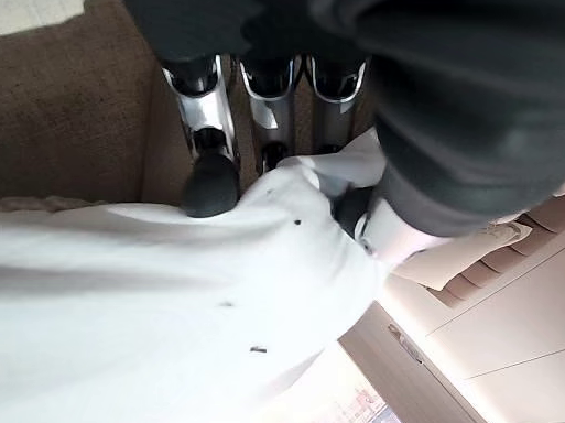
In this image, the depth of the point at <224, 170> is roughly 13.4 centimeters.
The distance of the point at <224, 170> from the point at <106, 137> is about 25.4 centimeters.
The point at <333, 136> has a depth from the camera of 15.7 centimeters.
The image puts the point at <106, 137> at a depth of 33.6 centimeters.
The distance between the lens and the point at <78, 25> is 27.4 centimeters.
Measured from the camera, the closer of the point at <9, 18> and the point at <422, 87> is the point at <422, 87>.
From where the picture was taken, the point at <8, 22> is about 24.7 centimeters away.
